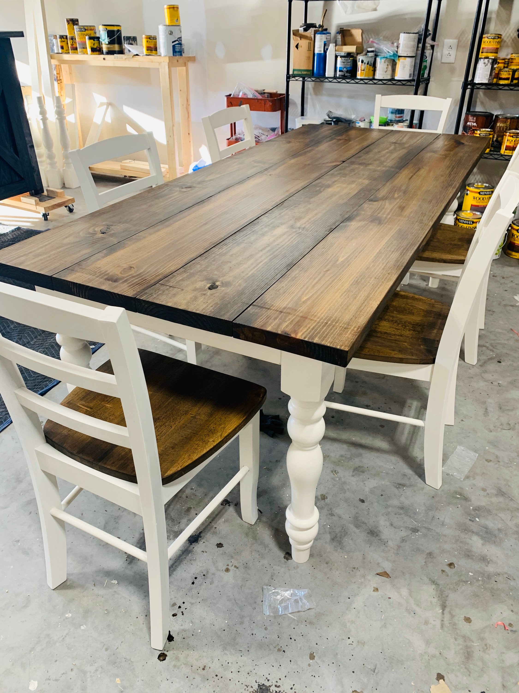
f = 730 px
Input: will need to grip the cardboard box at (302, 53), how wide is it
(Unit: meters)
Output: 0.124 meters
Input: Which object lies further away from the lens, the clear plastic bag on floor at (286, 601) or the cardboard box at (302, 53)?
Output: The cardboard box
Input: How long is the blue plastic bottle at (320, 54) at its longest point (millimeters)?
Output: 266 millimeters
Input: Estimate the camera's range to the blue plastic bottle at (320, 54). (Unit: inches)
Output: 170.7 inches
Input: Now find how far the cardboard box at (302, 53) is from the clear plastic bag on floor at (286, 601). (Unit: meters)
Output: 3.419 meters
